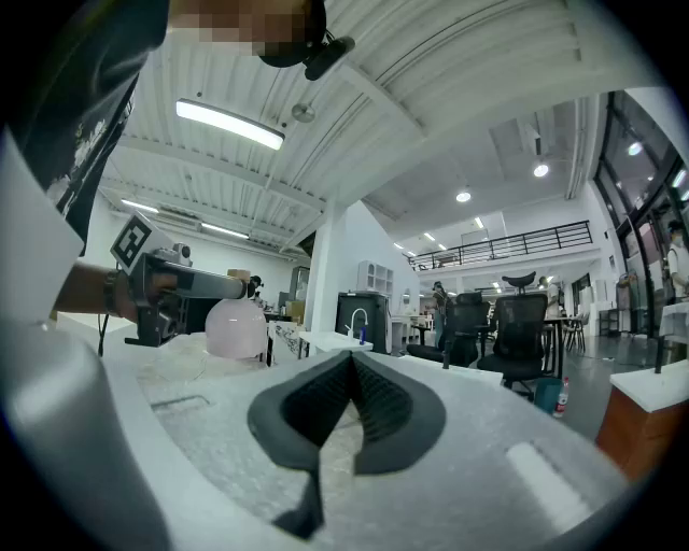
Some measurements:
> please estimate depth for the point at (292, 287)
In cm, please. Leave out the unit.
401.1
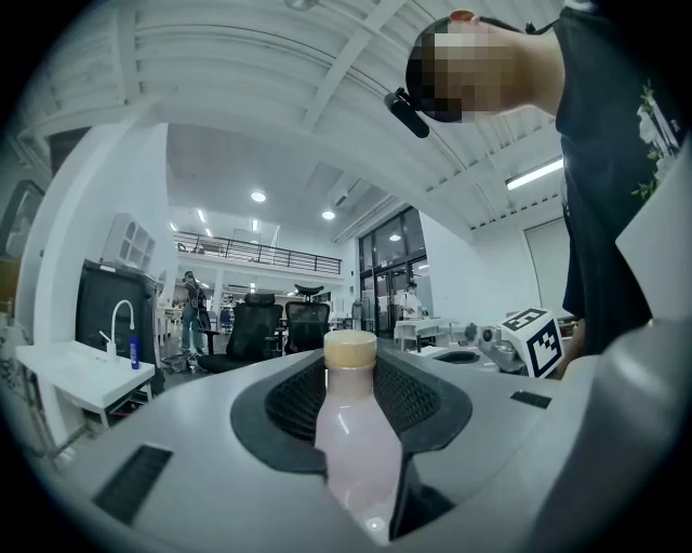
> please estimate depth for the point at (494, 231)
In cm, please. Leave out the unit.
289.1
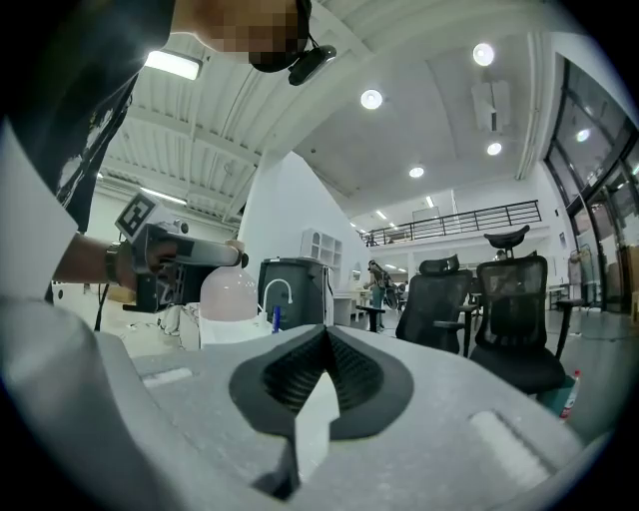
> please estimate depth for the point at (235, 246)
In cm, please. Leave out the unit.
18.3
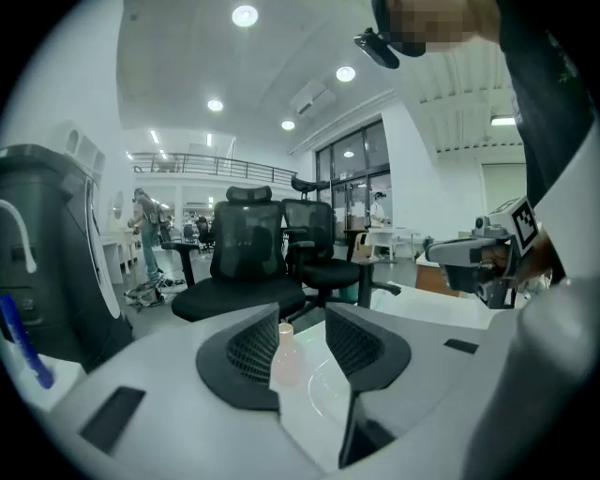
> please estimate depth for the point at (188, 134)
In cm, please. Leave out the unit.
415.9
